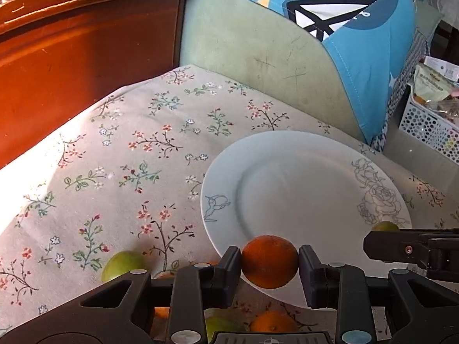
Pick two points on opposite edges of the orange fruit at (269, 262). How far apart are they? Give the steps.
True size ≈ 2.7 cm
Edge pixels: (269, 235), (269, 288)
Size in pixels = 288 - 235 = 53 px
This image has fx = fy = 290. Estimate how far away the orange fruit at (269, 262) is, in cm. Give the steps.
Distance from the camera = focal length * true size / size in pixels = 290 * 2.7 / 53 = 14.8 cm
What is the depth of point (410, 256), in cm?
14.0
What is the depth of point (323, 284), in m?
0.103
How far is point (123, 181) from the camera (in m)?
0.251
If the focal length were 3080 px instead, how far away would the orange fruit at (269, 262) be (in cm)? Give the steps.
Distance from the camera = focal length * true size / size in pixels = 3080 * 2.7 / 53 = 156.9 cm
